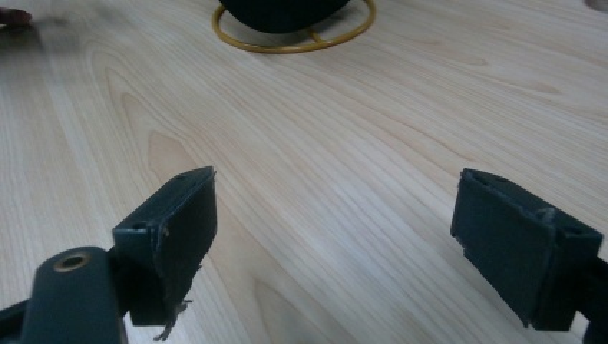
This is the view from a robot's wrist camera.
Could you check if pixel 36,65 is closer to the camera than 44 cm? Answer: Yes.
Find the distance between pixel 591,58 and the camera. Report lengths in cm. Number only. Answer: 23.0
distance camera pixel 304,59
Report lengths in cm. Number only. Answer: 25.3
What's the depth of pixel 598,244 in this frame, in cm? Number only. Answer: 6.1
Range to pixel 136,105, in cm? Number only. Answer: 22.5
